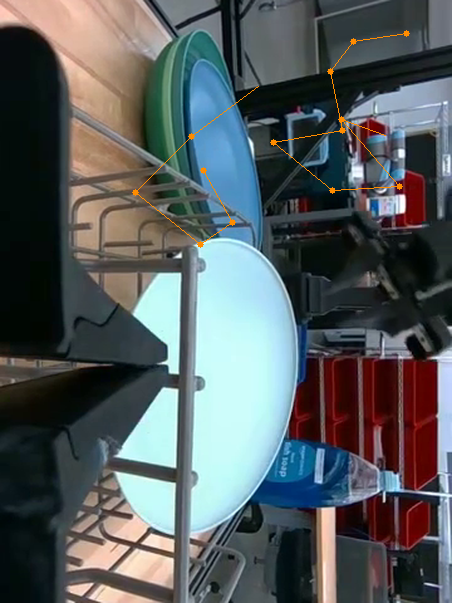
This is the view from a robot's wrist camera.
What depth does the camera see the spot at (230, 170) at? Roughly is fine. Approx. 0.60 m.
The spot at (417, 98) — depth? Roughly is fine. Approx. 3.83 m.
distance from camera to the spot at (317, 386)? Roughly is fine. Approx. 3.41 m.
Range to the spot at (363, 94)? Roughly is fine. Approx. 0.74 m.
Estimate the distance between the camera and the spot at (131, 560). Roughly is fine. Approx. 0.41 m.
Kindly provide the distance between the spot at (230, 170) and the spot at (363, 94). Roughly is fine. Approx. 0.32 m.
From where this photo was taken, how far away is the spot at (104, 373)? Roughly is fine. Approx. 0.09 m.
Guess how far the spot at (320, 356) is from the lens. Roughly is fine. Approx. 3.42 m.
